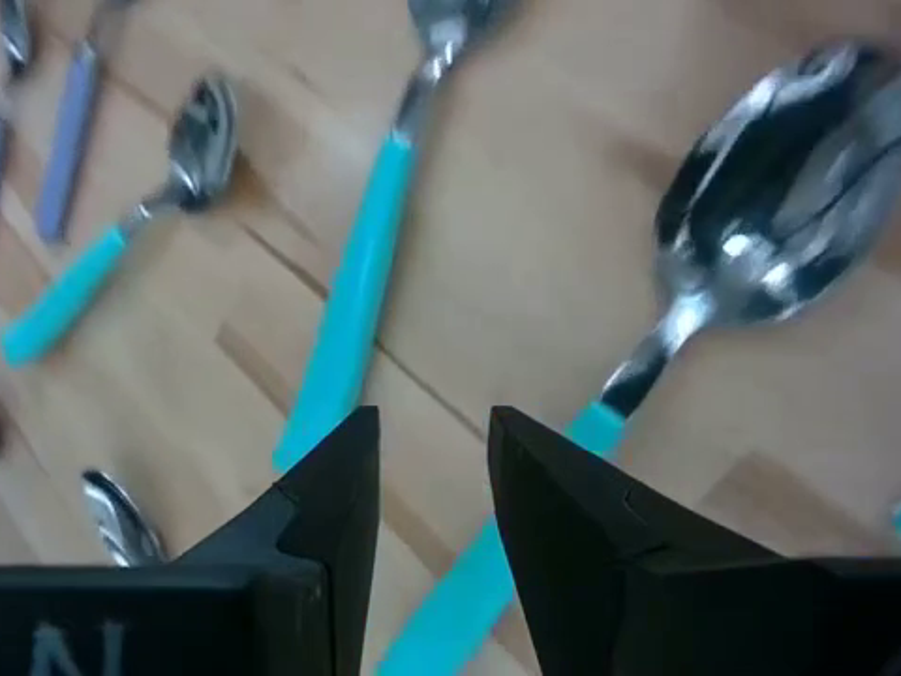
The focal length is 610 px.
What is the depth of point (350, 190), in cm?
19.2
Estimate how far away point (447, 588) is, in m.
0.169
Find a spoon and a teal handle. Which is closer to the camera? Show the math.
Spoon: pixel (201, 147), depth ≈ 21.2 cm
Teal handle: pixel (331, 385), depth ≈ 18.5 cm
Depths: 18.5 < 21.2
Answer: teal handle
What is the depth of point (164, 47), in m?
0.240
